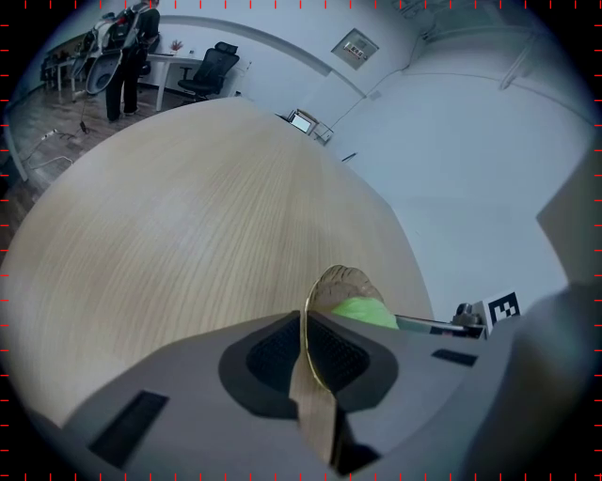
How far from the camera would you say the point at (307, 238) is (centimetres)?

21.4

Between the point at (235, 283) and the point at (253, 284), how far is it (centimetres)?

1.9

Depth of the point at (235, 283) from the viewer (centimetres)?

12.5

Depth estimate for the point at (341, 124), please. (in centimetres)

184.7

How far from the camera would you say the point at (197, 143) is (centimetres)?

17.5

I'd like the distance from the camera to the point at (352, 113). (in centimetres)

165.4

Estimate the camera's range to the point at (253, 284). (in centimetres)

13.5

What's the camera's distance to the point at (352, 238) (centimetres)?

29.6

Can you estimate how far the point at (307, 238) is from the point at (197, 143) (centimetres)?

24.4

